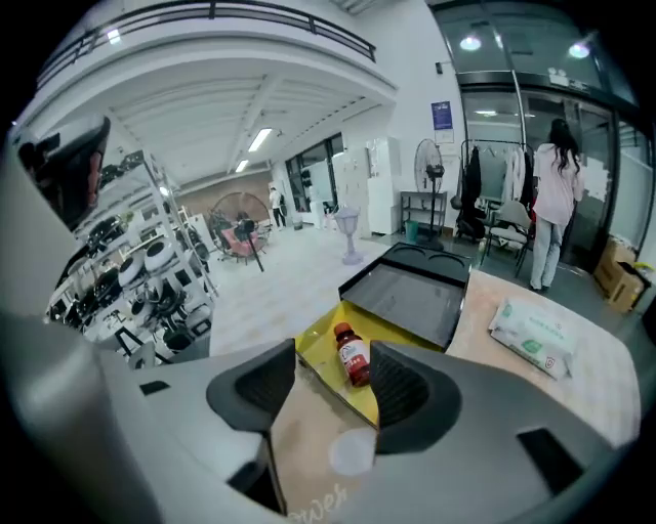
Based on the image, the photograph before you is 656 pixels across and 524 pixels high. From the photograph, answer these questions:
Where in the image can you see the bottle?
(353,358)

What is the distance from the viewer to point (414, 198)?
102.99 inches

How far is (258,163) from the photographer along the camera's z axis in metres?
5.293

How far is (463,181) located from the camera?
1.848 m

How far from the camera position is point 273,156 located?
5149 millimetres

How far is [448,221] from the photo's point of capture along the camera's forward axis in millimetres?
2411

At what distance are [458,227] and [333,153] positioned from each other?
12.623 ft

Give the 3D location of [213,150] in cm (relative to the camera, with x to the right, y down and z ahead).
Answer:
(-303.7, -294.4, 286.0)

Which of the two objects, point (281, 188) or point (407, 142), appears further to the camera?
point (281, 188)

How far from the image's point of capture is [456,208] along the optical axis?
2066 mm

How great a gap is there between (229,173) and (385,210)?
5.865m

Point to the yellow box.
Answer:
(314, 346)

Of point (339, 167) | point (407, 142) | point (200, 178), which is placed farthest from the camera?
point (200, 178)

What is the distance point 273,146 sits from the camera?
4166 mm

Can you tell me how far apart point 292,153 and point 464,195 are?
5.243m

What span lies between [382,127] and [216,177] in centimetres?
573.6

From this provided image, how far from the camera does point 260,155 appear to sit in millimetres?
4569

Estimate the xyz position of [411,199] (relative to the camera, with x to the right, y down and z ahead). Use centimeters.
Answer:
(153.4, -128.7, 267.8)

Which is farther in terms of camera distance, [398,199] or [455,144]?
[398,199]
